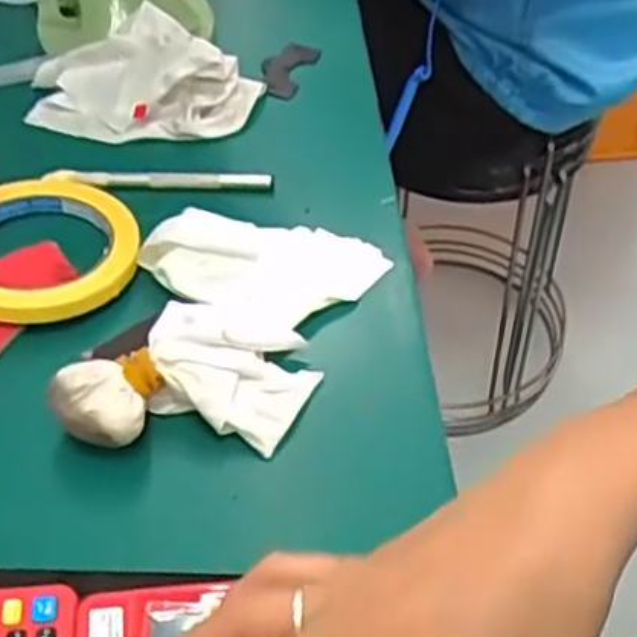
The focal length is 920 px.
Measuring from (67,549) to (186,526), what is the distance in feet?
0.168

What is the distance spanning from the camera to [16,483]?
407 mm

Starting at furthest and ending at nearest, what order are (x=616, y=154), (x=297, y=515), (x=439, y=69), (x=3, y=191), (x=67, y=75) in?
(x=616, y=154)
(x=439, y=69)
(x=67, y=75)
(x=3, y=191)
(x=297, y=515)

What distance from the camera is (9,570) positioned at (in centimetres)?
37.5

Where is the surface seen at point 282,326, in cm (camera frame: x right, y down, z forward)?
(-1.8, 0.5, 45.6)

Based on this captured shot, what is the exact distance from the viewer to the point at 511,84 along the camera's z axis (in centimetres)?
85.9

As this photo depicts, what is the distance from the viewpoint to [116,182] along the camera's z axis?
1.769 feet

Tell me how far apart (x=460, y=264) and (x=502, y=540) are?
1213mm

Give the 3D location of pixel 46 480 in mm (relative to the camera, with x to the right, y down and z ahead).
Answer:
(-122, 73, 408)

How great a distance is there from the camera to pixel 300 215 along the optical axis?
21.30 inches

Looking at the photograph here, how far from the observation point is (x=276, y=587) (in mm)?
299

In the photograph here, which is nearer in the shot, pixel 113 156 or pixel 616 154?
pixel 113 156

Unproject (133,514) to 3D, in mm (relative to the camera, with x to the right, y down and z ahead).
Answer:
(-82, 87, 399)

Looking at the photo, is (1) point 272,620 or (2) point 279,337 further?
(2) point 279,337

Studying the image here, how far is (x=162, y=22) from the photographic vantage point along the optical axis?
59.7cm

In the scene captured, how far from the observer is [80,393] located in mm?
407

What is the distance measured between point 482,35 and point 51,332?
53.4 cm

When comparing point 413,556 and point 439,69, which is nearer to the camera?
point 413,556

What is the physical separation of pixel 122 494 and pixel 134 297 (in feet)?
0.395

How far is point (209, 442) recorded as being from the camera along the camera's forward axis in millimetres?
427

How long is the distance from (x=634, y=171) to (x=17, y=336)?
182.1 cm

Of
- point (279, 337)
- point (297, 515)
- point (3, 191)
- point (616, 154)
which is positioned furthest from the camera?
point (616, 154)

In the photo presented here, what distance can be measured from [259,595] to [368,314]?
0.702 ft
